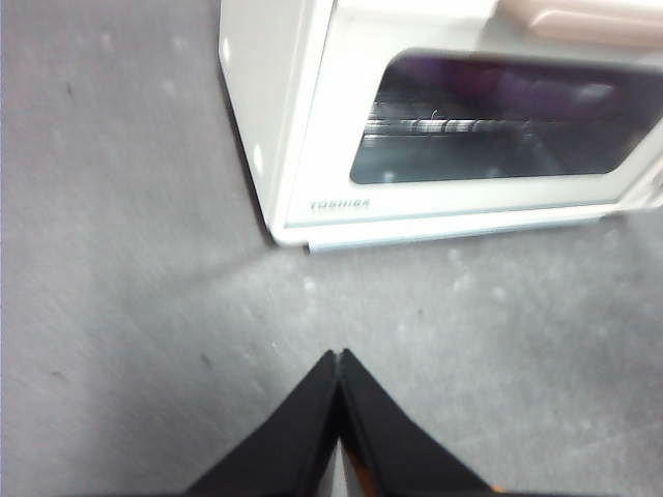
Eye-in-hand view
- Checking: how far is pixel <73, 243> from my camera right now?
[1] 8 inches [2] 12 inches
- [2] 12 inches
- Which is closer to where the photo was taken from, pixel <321, 465> or pixel <67, 460>?
[1] pixel <321, 465> [2] pixel <67, 460>
- [1] pixel <321, 465>
- Please tell me the depth of pixel <606, 398> as seen from the camera.
[1] 6 inches [2] 13 inches [3] 3 inches [4] 26 inches
- [2] 13 inches
- Which is farther away in this picture, pixel <34, 410> or pixel <300, 399>?
[1] pixel <34, 410> [2] pixel <300, 399>
- [1] pixel <34, 410>
- What distance separates pixel <28, 435> from the camera?
[1] 9 inches [2] 19 inches
- [1] 9 inches
- What's the spatial distance between pixel <606, 398> and pixel <321, 465>?
[1] 24 inches [2] 17 inches [3] 12 inches
- [3] 12 inches
